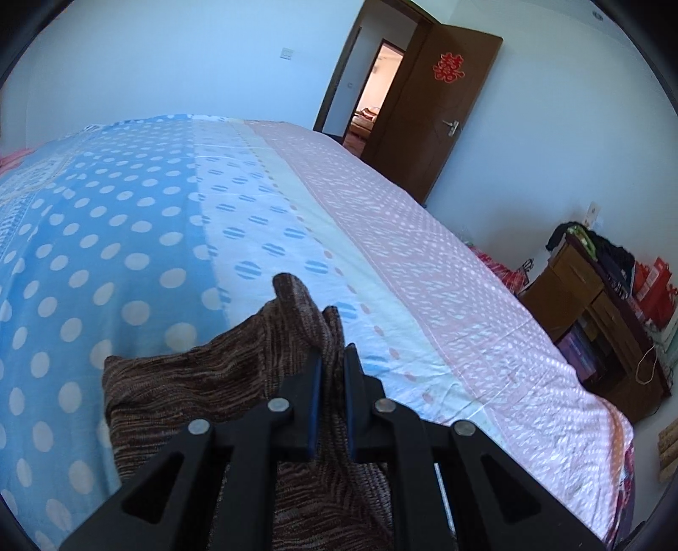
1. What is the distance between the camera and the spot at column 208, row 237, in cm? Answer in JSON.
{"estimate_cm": 30}
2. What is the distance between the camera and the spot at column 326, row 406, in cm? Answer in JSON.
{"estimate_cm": 10}
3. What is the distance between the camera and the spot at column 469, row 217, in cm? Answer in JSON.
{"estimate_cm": 188}
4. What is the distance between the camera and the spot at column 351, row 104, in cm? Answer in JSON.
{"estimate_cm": 338}
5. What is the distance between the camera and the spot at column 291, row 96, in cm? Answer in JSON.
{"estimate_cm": 161}
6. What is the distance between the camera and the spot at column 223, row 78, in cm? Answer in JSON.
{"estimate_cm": 125}
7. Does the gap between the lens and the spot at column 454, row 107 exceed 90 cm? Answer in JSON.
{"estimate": true}
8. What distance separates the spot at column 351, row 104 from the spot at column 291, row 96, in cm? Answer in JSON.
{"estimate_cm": 237}
